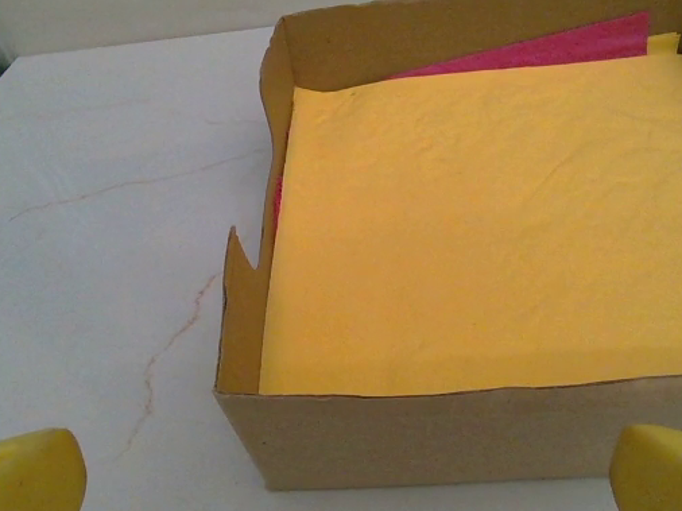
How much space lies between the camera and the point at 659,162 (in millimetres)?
218

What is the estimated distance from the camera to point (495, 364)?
0.544 feet

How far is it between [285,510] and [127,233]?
15.1 centimetres

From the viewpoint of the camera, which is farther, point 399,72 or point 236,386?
point 399,72

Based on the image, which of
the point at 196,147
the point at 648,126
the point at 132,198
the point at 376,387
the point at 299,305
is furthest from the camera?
the point at 196,147

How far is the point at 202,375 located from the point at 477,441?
10.3 centimetres

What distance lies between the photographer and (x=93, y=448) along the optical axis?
17.5 cm

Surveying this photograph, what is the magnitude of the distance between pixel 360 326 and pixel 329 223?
52mm

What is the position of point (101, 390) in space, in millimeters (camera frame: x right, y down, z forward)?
(-86, 49, 190)

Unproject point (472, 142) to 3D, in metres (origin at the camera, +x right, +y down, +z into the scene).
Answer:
(0.059, -0.051, 0.240)

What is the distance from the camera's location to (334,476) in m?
0.15

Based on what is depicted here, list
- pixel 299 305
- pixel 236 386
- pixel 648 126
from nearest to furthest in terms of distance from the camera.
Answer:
pixel 236 386
pixel 299 305
pixel 648 126

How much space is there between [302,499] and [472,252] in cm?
10.3

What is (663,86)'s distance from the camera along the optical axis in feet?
0.82

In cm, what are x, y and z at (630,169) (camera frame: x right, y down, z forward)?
(11.9, -3.5, 21.8)

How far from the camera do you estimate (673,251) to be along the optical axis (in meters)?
0.19

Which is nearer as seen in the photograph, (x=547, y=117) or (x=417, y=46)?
(x=547, y=117)

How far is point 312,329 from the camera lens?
0.590ft

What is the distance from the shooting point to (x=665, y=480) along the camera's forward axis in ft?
0.26

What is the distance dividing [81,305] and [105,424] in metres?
0.06

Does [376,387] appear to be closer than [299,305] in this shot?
Yes

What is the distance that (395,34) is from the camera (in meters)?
0.26

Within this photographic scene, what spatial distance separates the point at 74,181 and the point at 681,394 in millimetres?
281
